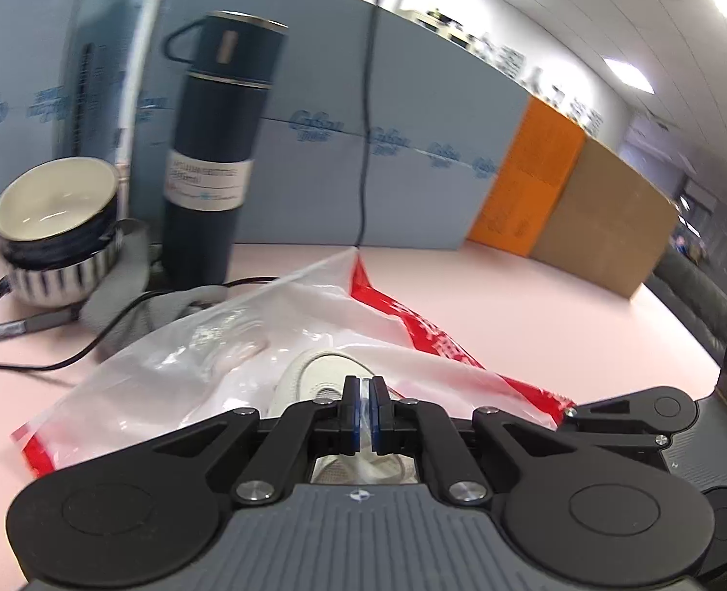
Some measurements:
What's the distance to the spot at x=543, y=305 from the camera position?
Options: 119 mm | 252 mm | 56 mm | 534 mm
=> 534 mm
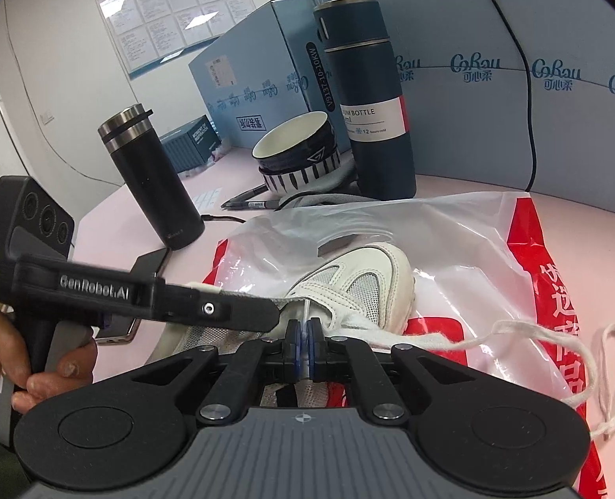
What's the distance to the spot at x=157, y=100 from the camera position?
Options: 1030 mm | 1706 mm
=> 1706 mm
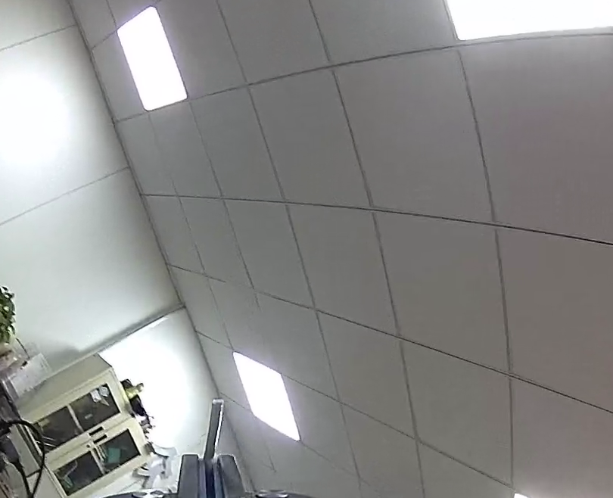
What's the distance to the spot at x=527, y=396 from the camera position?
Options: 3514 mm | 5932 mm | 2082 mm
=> 2082 mm
